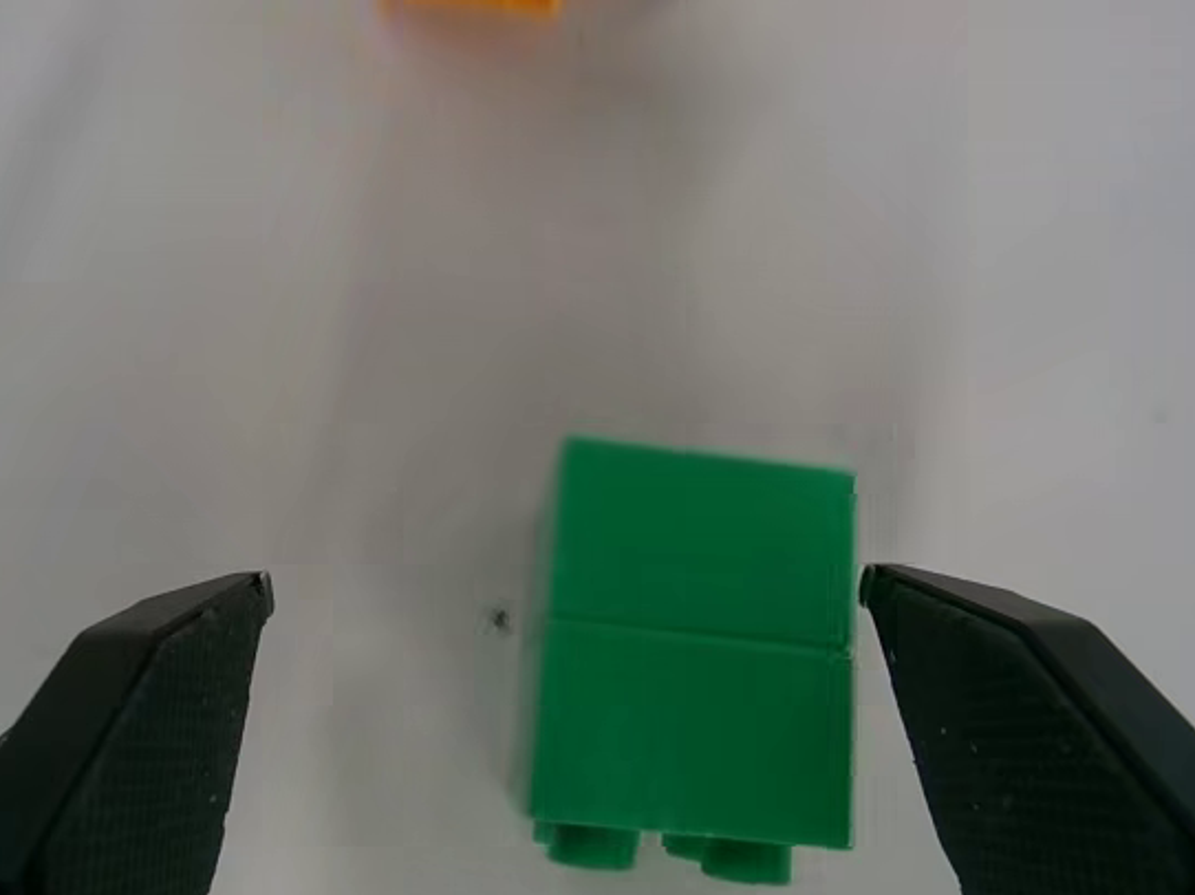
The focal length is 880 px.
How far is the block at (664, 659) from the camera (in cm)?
9.2
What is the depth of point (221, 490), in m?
0.123
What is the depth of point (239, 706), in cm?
9.1
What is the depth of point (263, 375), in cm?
12.8
